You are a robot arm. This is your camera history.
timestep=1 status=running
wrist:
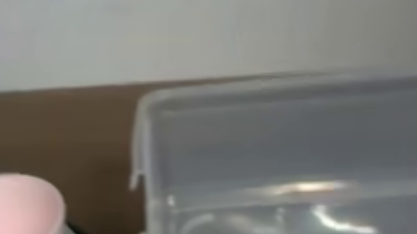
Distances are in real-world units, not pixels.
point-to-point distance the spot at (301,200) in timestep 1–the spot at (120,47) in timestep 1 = 31.5 cm.
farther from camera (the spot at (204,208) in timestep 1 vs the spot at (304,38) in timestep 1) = The spot at (304,38) in timestep 1.
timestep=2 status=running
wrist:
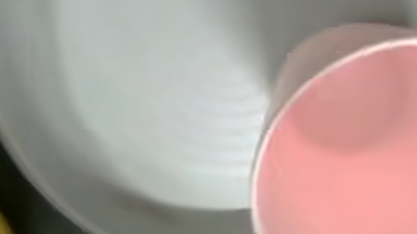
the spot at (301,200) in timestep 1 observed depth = 40.1 cm.
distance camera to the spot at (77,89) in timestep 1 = 62.1 cm.
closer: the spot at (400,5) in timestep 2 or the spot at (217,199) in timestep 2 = The spot at (400,5) in timestep 2.
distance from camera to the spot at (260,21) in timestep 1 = 61.2 cm.
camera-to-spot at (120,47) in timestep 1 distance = 60.9 cm.
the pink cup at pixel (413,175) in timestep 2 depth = 18.3 cm.
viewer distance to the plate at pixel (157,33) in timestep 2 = 20.9 cm.
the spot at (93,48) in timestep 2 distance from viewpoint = 21.3 cm.
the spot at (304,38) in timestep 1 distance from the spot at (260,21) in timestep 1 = 5.8 cm.
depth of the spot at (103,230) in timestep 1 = 37.5 cm.
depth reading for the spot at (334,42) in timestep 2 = 17.2 cm.
